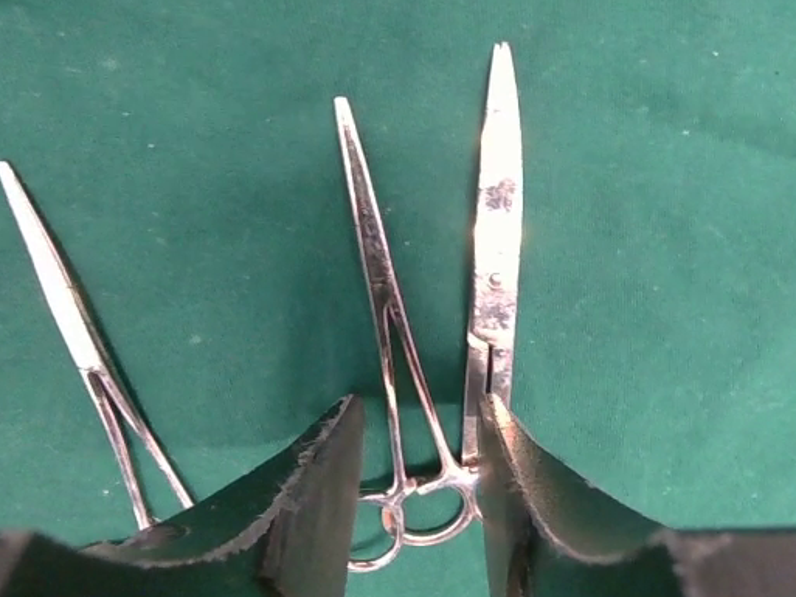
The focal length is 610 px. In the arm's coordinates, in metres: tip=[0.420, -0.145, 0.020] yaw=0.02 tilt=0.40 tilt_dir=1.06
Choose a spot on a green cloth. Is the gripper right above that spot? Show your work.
Green cloth: at (728, 348)
Going straight down, the gripper lands at: (419, 397)
Gap right in the image ≈ 0.087 m
Gap up in the image ≈ 0.002 m
Image right, in the arm's axes = (cos(yaw), sin(yaw)) = (cos(0.02), sin(0.02)) = (1.000, 0.020)
Image up, in the arm's axes = (-sin(yaw), cos(yaw)) = (-0.020, 1.000)
Move = gap right × image right + gap up × image up = 0.087 × (1.000, 0.020) + 0.002 × (-0.020, 1.000) = (0.087, 0.004) m
Goal = tip + move = (0.420, -0.145) + (0.087, 0.004) = (0.507, -0.141) m
Length of the move = √(0.087² + 0.004²) = 0.087 m
Lined up (within 0.02 m)? 0.087 ≥ 0.02, so no
